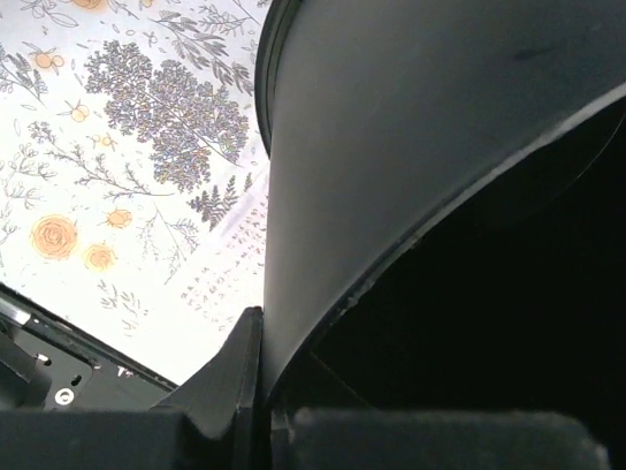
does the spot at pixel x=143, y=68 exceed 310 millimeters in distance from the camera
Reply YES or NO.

YES

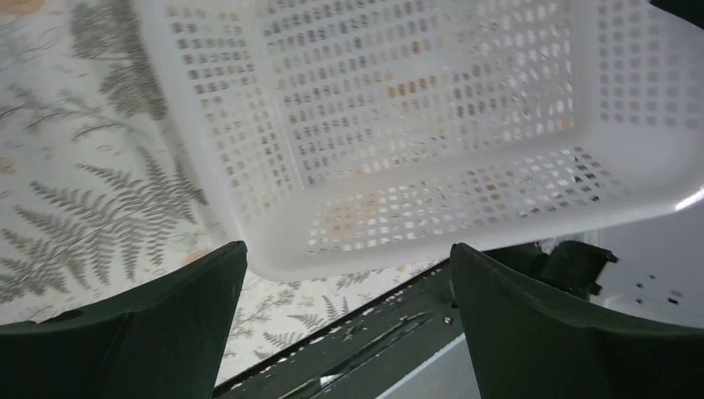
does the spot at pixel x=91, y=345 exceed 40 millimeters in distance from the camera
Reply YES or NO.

YES

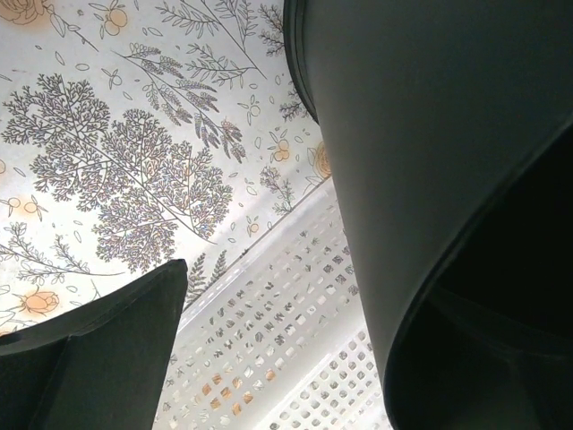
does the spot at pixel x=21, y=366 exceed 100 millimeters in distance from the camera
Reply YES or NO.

NO

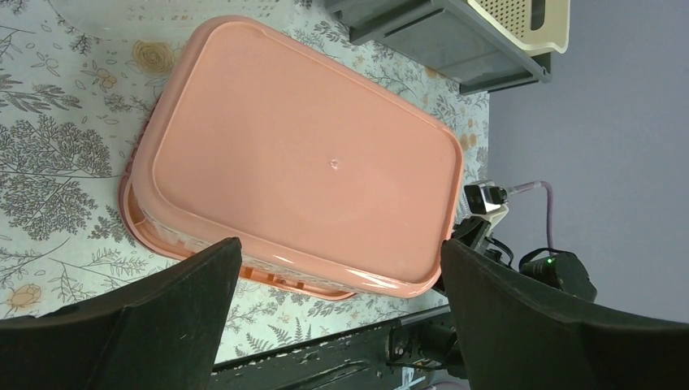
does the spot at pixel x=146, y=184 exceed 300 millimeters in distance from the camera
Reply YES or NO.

NO

